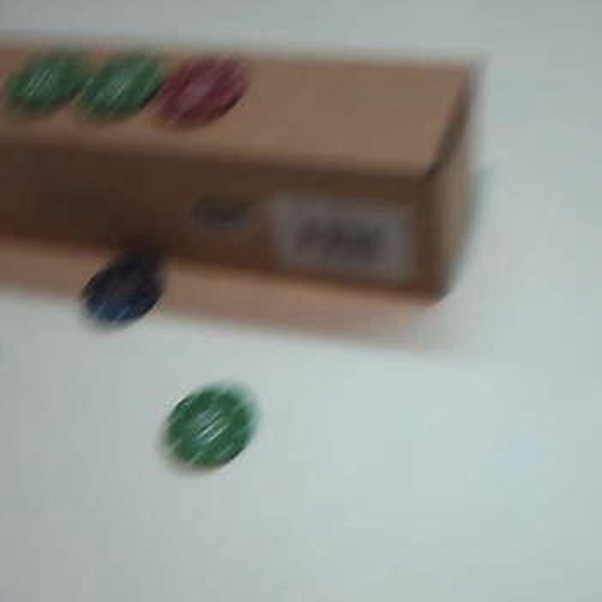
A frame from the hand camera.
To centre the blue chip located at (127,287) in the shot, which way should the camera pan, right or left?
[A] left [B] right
A

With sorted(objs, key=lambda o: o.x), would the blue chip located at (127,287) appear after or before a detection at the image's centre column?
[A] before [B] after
A

